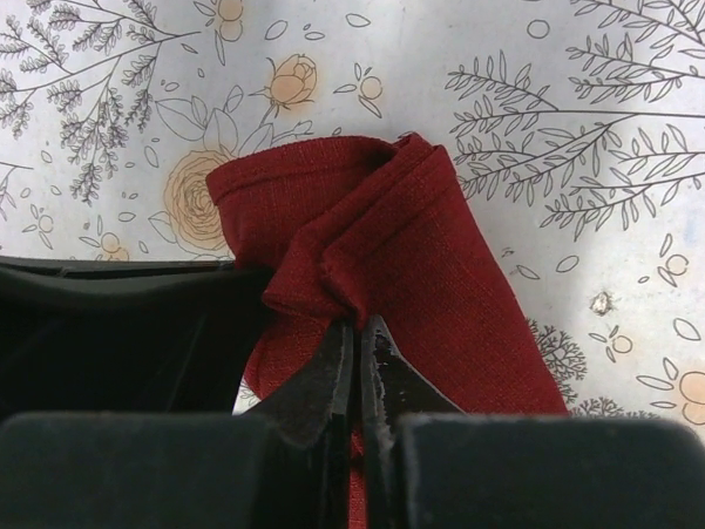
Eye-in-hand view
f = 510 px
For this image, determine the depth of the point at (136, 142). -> Approx. 20.6 centimetres
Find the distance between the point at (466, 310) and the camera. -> Approx. 14.4 centimetres
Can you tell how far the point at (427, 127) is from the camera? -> Approx. 16.7 centimetres
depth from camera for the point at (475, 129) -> Approx. 16.2 centimetres
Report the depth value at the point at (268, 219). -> Approx. 15.5 centimetres
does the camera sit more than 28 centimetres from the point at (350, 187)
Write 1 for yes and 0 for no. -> 0
